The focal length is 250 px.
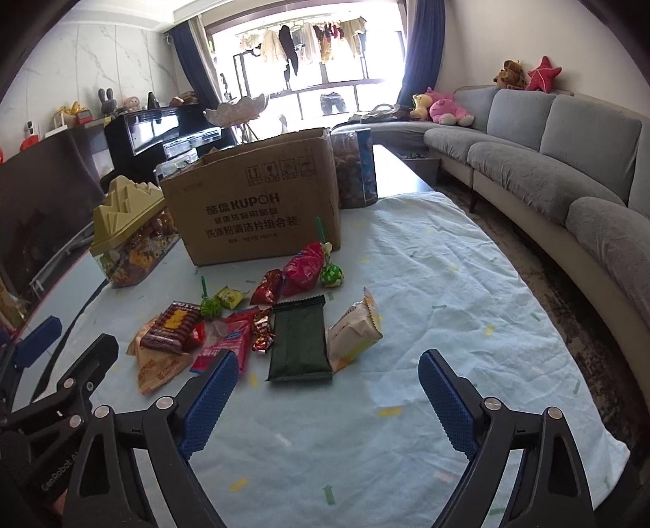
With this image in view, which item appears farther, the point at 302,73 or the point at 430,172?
the point at 302,73

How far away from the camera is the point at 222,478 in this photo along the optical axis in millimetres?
123

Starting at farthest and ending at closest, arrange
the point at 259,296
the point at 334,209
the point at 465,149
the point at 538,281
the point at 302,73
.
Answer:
1. the point at 302,73
2. the point at 465,149
3. the point at 538,281
4. the point at 334,209
5. the point at 259,296

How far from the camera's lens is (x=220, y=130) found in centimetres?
212.6

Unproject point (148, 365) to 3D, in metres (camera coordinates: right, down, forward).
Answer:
(-0.172, 0.082, 0.185)

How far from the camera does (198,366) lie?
0.19m

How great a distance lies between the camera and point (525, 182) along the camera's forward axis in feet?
2.07

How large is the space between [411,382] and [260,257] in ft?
0.85

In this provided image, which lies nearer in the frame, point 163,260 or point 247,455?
point 247,455

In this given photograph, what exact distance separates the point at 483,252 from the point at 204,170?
0.37 m

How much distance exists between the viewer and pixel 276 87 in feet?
10.32

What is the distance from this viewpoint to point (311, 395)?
0.17m

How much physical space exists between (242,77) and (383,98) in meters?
2.37

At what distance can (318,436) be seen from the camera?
148mm

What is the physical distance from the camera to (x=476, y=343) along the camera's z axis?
18.2 cm

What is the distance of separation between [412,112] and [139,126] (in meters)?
2.36

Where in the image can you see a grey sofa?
[569, 162]

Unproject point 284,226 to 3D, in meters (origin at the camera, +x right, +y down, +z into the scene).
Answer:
(-0.056, -0.068, 0.307)
